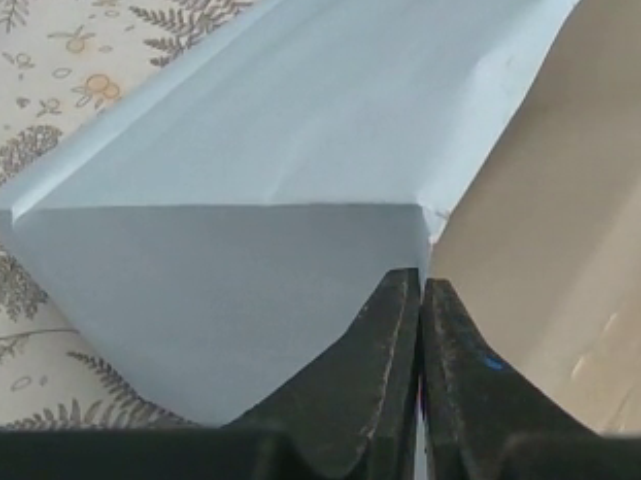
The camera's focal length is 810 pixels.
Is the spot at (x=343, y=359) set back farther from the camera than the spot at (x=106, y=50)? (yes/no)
No.

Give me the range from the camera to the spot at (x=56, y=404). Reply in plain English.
The camera is 387 mm from the spot at (x=56, y=404).

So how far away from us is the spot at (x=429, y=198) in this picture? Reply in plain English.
Roughly 132 mm.

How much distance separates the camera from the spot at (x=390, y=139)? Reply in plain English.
Maybe 150 mm.

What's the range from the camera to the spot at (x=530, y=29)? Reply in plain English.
About 148 mm from the camera.

